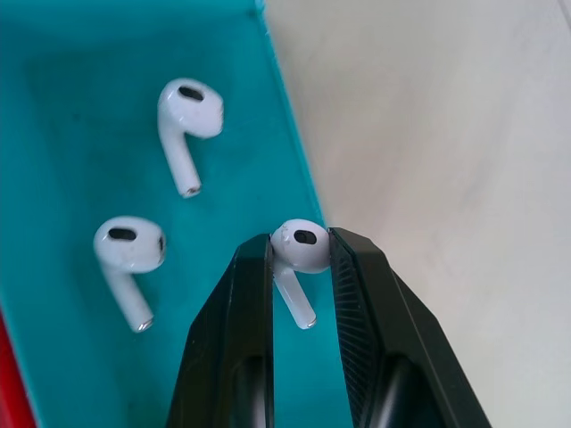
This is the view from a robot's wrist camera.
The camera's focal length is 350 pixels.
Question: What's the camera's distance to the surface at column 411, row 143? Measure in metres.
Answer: approximately 0.146 m

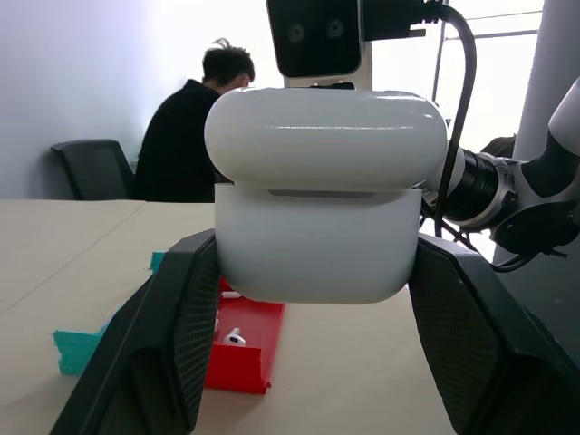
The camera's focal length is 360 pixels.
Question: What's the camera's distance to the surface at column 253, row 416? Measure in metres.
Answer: approximately 0.241 m

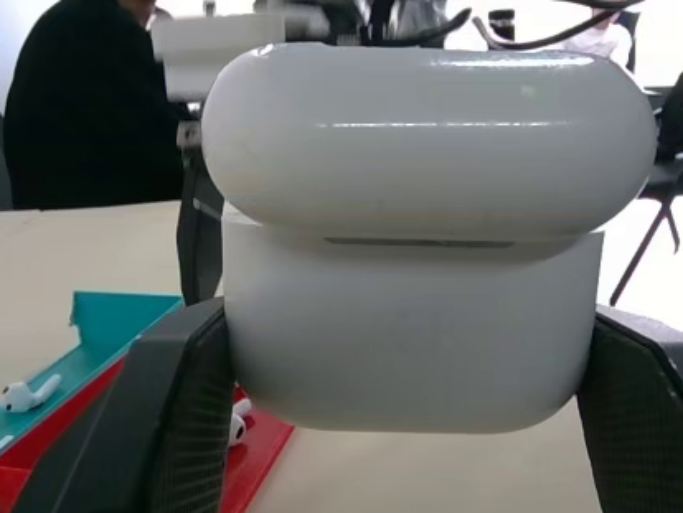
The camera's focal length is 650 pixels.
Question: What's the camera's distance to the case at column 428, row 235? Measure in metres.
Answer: approximately 0.077 m

